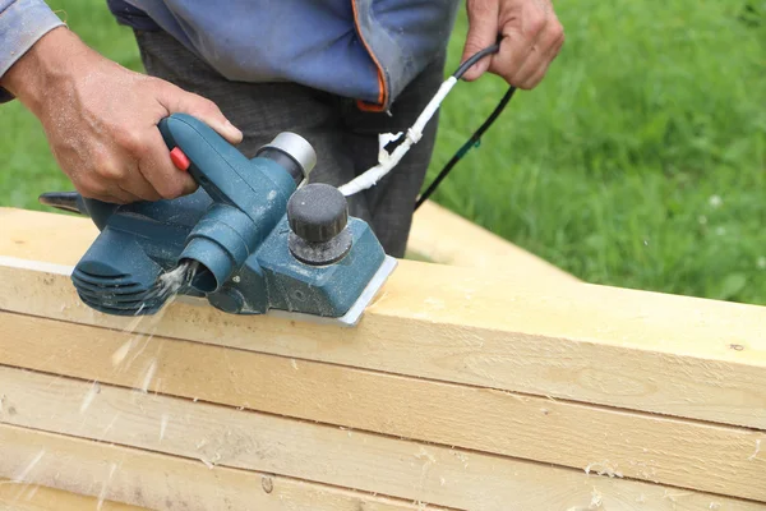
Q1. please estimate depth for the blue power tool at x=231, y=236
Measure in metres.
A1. 1.047

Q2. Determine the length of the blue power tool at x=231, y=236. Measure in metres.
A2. 0.280

